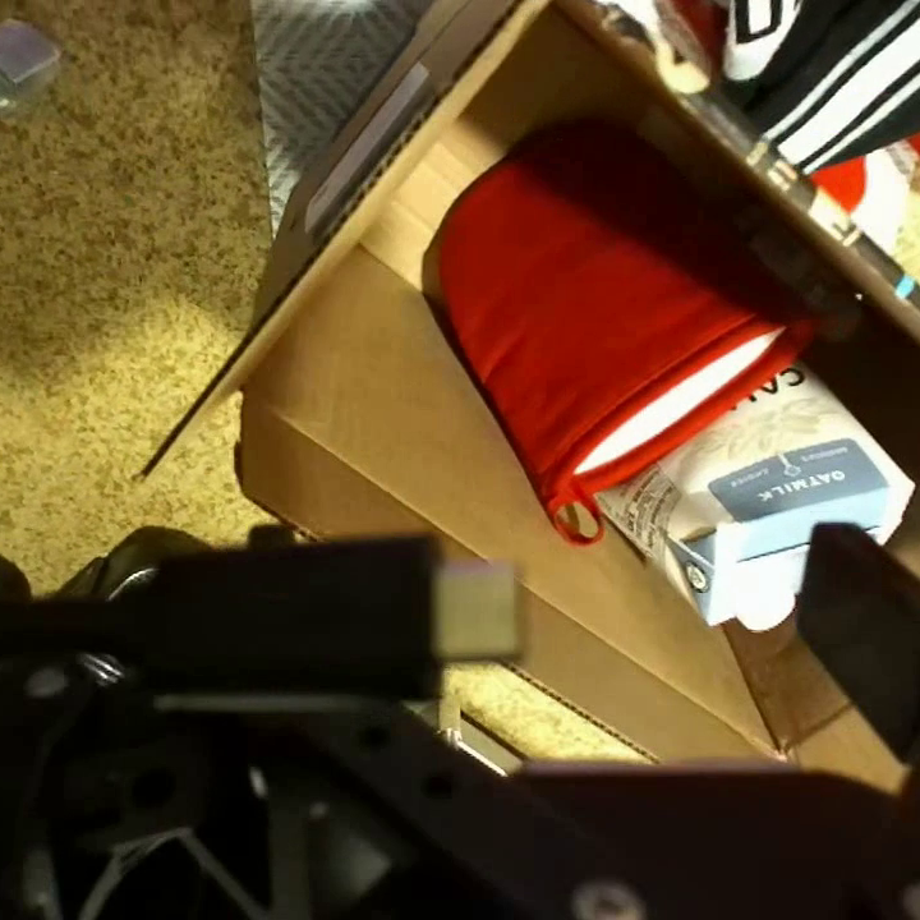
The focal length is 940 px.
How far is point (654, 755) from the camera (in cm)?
37.8
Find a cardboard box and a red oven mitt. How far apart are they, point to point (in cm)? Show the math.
Cardboard box: pixel (373, 442), depth ≈ 38.0 cm
Red oven mitt: pixel (629, 323), depth ≈ 43.8 cm
Offset across the image ≈ 13.2 cm
Depth offset = 43.8 - 38.0 = 5.8 cm
Distance = √(offset across the image² + depth offset²) = √(13.2² + 5.8²) = 14.4 cm
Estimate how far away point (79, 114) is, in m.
0.527
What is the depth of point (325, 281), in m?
0.463
